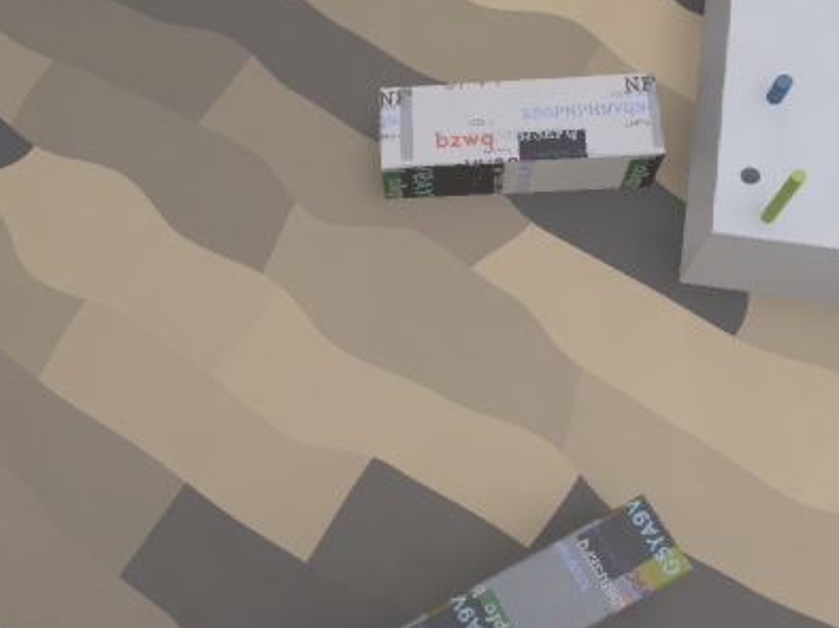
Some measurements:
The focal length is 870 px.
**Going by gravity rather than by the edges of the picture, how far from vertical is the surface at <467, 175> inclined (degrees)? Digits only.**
0

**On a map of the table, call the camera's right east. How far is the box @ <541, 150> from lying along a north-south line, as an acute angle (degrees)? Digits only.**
87

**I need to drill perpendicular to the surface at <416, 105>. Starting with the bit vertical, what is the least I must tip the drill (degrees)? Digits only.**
0

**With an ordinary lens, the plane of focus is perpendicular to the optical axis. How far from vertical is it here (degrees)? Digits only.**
69

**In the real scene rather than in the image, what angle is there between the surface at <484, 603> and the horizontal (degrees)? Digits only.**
0

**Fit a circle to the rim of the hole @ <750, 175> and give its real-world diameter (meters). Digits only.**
0.007

